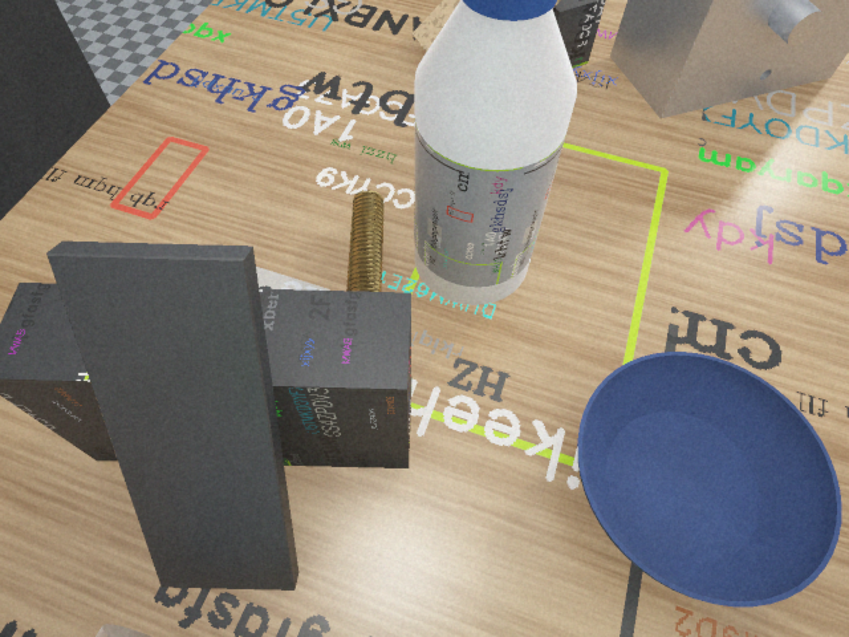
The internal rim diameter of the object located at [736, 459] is 3.5 inches.
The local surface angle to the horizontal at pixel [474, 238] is 90 deg.
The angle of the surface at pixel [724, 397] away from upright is 38 deg.
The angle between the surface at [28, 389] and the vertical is 0 deg.
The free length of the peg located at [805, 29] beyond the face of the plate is 0.7 inches.
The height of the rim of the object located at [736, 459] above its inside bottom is 0.9 inches.
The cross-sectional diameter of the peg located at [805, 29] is 0.7 inches.
